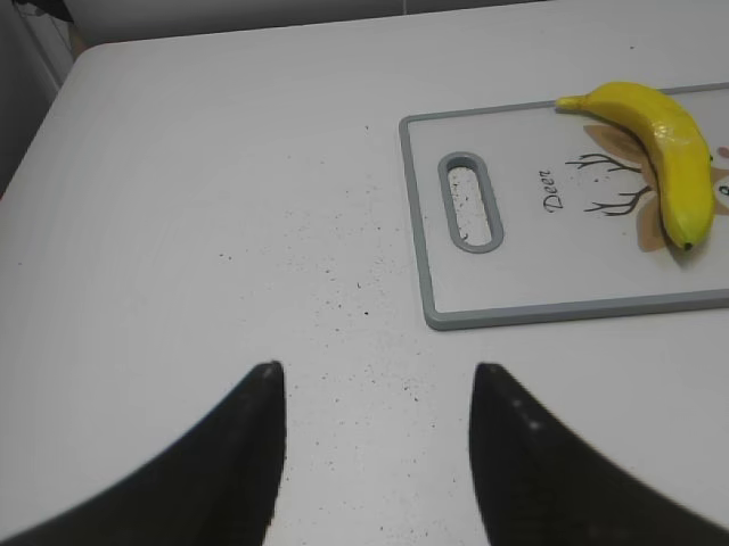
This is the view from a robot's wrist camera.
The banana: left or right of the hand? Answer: right
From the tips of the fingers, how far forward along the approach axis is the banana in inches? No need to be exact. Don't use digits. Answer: thirteen inches
